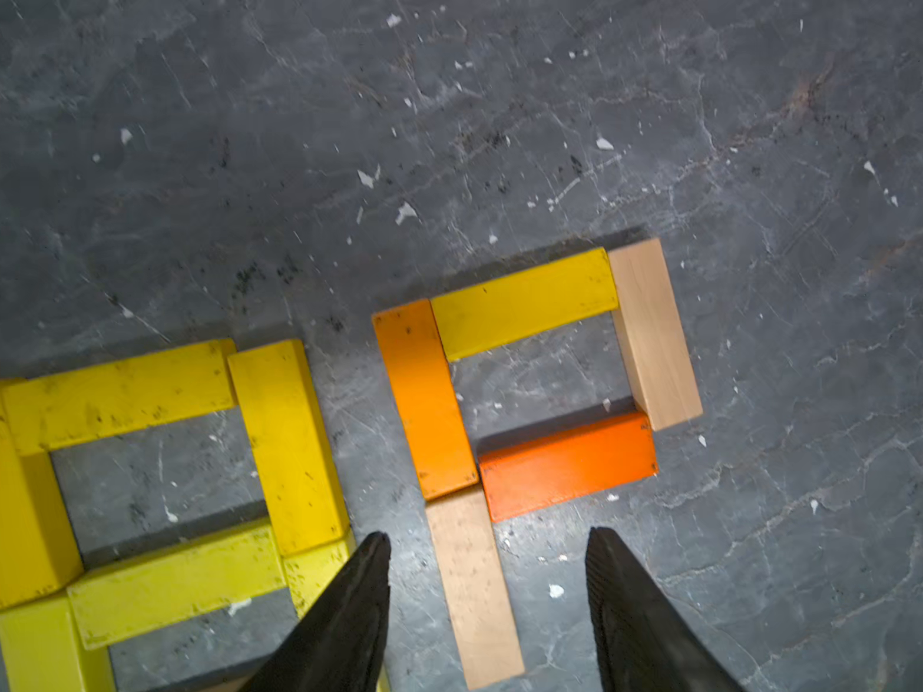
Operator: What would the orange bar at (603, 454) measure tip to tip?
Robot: About 0.088 m.
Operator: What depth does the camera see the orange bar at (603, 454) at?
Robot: About 0.199 m.
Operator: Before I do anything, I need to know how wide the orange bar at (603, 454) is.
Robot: About 0.031 m.
